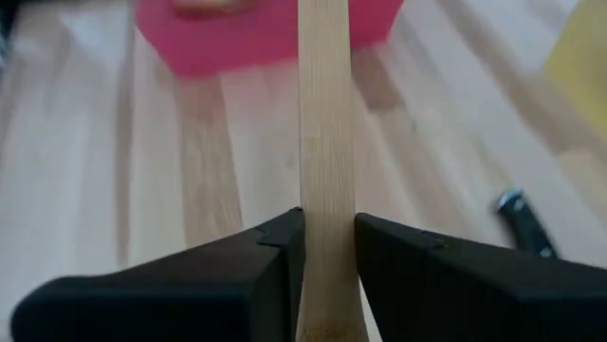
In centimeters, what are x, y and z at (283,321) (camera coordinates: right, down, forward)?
(-0.4, 2.9, 5.9)

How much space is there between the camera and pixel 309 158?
0.362 ft

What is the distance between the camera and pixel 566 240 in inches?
8.87

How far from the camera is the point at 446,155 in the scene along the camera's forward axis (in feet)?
0.865

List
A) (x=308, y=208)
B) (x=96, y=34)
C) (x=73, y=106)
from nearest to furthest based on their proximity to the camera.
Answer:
1. (x=308, y=208)
2. (x=73, y=106)
3. (x=96, y=34)

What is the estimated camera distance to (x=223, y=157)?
27.2 cm

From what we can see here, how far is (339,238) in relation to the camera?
104mm

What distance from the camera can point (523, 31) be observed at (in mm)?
334

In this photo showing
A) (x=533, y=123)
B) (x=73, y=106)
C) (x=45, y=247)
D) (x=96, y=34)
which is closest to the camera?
(x=45, y=247)

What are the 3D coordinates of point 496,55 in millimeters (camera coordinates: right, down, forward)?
(201, -122, 318)

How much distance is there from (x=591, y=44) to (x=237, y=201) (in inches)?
12.66

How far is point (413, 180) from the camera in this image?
0.832ft

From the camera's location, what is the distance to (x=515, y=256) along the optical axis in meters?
0.055

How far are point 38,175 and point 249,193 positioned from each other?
193 millimetres

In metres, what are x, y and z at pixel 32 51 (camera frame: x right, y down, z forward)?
(-0.313, -0.139, 0.352)

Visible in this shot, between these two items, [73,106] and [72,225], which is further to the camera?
[73,106]

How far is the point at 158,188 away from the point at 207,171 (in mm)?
42

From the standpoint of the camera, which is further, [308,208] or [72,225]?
[72,225]

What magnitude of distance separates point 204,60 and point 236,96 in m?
0.048

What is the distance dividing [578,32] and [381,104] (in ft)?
0.569

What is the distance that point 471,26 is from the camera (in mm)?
342

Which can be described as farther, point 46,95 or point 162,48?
point 46,95

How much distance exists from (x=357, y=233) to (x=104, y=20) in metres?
0.431
